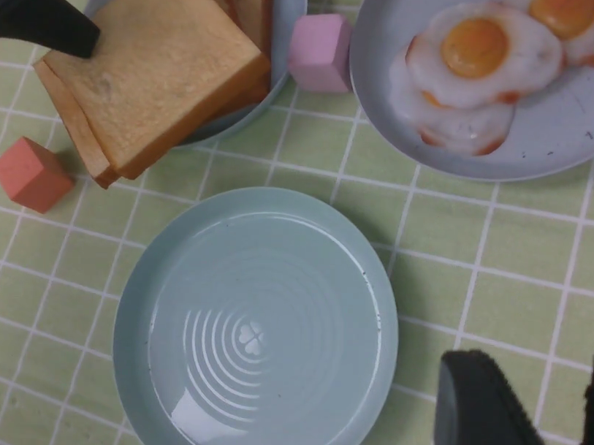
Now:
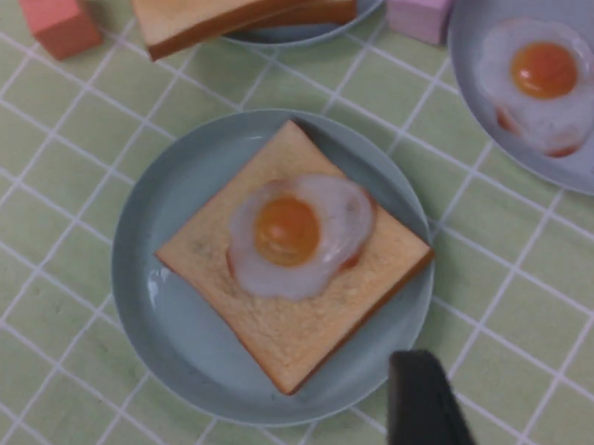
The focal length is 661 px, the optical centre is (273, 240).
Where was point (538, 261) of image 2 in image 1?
[496, 253]
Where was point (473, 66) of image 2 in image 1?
[384, 97]
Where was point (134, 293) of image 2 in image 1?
[145, 396]
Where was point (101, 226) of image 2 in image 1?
[105, 348]
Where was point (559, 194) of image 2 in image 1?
[496, 186]
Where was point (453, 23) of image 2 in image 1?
[351, 68]
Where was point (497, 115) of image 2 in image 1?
[420, 134]
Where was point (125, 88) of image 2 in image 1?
[100, 218]
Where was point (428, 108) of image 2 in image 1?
[357, 147]
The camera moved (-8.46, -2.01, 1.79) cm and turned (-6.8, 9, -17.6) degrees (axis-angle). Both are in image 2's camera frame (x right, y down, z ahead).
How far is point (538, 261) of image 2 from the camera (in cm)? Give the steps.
In image 1: (496, 253)
Lens distortion: small
Without the rotation = (496, 253) rotated by (6.8, -9, 17.6) degrees = (385, 225)
Disparity in x = 385 - 538 = -153 px
Pixels from centre = 385 - 273 = 112 px
Depth = (focal length × move right - pixels from centre × move ahead) / disparity = (661 × (-8.46) - 112 × 1.79) / (-153) = (-5592.06 - 200.48) / (-153) = -5792.54 / (-153) = 37.9 cm
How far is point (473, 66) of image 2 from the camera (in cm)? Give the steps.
In image 1: (384, 97)
Lens distortion: small
Without the rotation = (384, 97) rotated by (6.8, -9, 17.6) degrees = (333, 42)
Disparity in x = 333 - 473 = -140 px
Pixels from centre = 333 - 273 = 60 px
Depth = (focal length × move right - pixels from centre × move ahead) / disparity = (661 × (-8.46) - 60 × 1.79) / (-140) = (-5592.06 - 107.4) / (-140) = -5699.46 / (-140) = 40.7 cm
